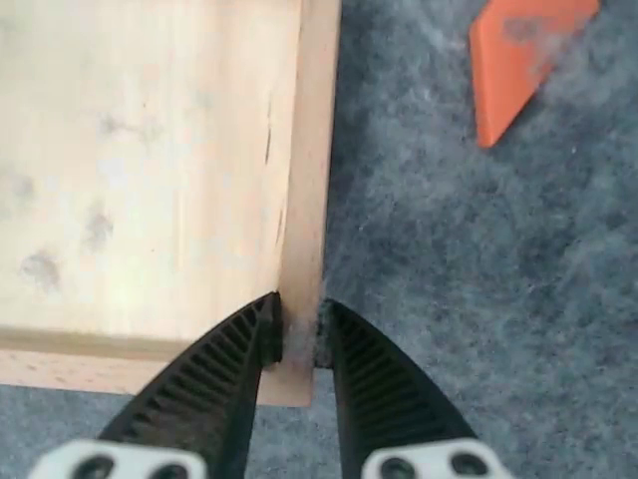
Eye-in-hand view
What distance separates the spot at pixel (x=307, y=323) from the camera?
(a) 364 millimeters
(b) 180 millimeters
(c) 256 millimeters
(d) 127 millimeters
d
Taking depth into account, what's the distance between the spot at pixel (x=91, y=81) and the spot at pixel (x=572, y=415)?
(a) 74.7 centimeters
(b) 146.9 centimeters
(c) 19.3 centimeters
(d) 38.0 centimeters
c
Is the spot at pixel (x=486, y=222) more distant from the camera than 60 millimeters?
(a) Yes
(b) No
a
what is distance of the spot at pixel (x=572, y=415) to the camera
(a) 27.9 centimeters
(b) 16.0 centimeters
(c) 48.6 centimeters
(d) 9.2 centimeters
b
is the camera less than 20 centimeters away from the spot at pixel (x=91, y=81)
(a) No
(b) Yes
b
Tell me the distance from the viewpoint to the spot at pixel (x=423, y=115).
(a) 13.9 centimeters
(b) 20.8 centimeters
a
